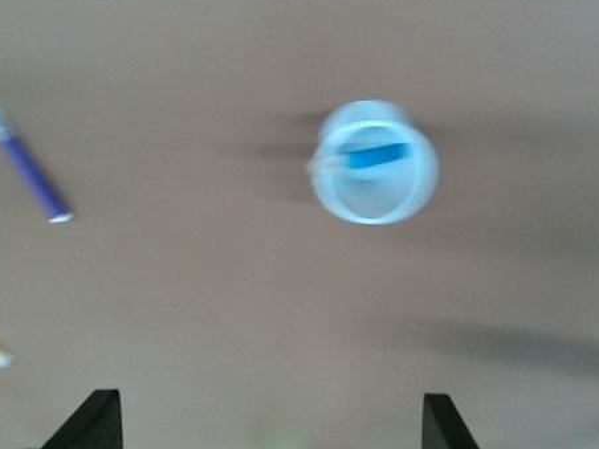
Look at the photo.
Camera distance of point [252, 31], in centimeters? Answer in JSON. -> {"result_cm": 46.8}
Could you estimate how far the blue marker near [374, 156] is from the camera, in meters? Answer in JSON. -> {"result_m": 0.480}
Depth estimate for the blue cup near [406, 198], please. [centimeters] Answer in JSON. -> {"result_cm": 44.3}
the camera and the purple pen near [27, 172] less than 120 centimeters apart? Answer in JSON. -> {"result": true}
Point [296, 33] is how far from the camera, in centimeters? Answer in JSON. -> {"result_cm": 46.6}
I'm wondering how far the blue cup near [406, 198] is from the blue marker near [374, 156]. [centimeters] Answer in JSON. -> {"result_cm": 5.9}
